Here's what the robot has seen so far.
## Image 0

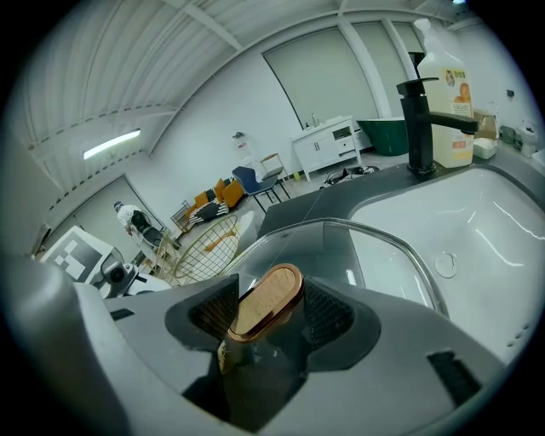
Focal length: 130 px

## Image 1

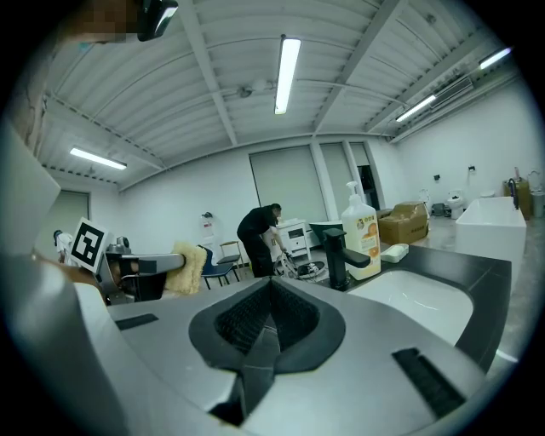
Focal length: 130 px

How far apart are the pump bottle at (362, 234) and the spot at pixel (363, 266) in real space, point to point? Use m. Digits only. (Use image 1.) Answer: 0.12
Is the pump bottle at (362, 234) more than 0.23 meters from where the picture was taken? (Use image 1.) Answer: yes
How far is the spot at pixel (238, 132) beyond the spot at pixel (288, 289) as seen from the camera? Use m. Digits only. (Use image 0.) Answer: 2.22
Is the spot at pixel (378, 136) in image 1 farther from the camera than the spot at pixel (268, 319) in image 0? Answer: yes
